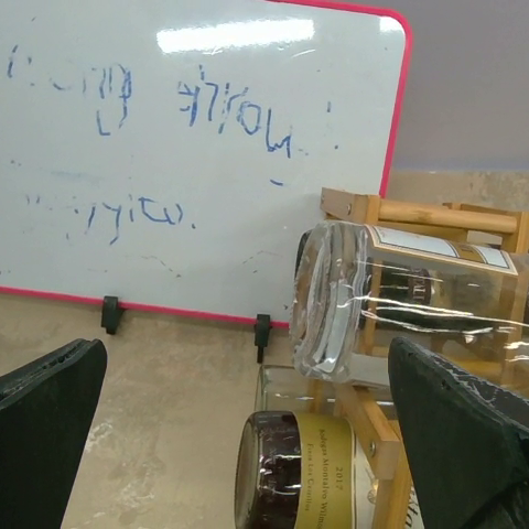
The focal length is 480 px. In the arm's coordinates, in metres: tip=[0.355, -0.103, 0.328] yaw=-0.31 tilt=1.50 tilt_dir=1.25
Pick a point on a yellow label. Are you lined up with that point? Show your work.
Yellow label: pixel (325, 504)
Spot straight below the gripper: below the picture
Gap right in the picture ≈ 0.053 m
Gap up in the picture ≈ -0.017 m (measured in the arm's xy plane; from this camera angle, the point appears above the landing spot)
Picture right, in the arm's axes = (cos(yaw), sin(yaw)) = (cos(-0.31), sin(-0.31)) = (0.952, -0.305)
Picture up, in the arm's axes = (-sin(yaw), cos(yaw)) = (0.305, 0.952)
Move = gap right × picture right + gap up × picture up = 0.053 × (0.952, -0.305) + (-0.017) × (0.305, 0.952) = (0.045, -0.032) m
Goal = tip + move = (0.355, -0.103) + (0.045, -0.032) = (0.400, -0.135) m
Length of the move = √(0.045² + (-0.032)²) = 0.055 m
Lined up (within 0.02 m)? 0.055 ≥ 0.02, so no
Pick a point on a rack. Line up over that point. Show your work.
Rack: pixel (445, 220)
Spot straight below the gripper: below the picture
Gap right in the picture ≈ 0.134 m
Gap up in the picture ≈ 0.144 m
Picture right, in the arm's axes = (cos(yaw), sin(yaw)) = (cos(-0.31), sin(-0.31)) = (0.952, -0.305)
Picture up, in the arm's axes = (-sin(yaw), cos(yaw)) = (0.305, 0.952)
Move = gap right × picture right + gap up × picture up = 0.134 × (0.952, -0.305) + 0.144 × (0.305, 0.952) = (0.171, 0.096) m
Goal = tip + move = (0.355, -0.103) + (0.171, 0.096) = (0.526, -0.007) m
Length of the move = √(0.171² + 0.096²) = 0.196 m
Lined up already (within 0.02 m)? 0.196 ≥ 0.02, so no
